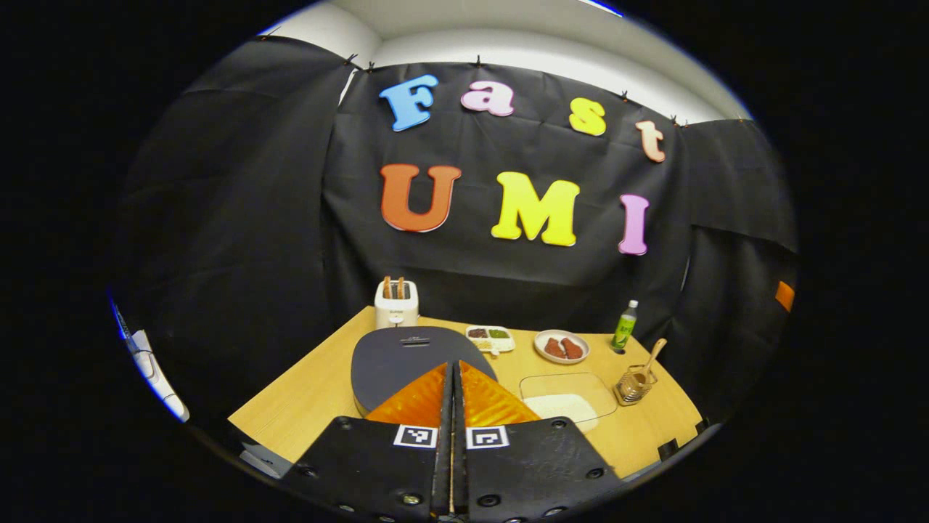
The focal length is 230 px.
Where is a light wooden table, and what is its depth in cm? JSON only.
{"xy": [312, 395], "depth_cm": 33.1}
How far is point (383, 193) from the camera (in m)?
0.786
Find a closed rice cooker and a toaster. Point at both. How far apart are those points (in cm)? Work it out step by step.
Closed rice cooker: pixel (406, 359), depth ≈ 29.1 cm
Toaster: pixel (397, 303), depth ≈ 55.6 cm
Gap in the image plane ≈ 9.3 cm
Depth gap = 55.6 − 29.1 = 26.5 cm
Straight-line distance = √(gap in the image plane² + depth gap²) = √(9.3² + 26.5²) = 28.1 cm
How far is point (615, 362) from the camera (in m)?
0.532
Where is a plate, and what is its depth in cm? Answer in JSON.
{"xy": [562, 359], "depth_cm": 54.5}
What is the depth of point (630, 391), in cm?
34.2
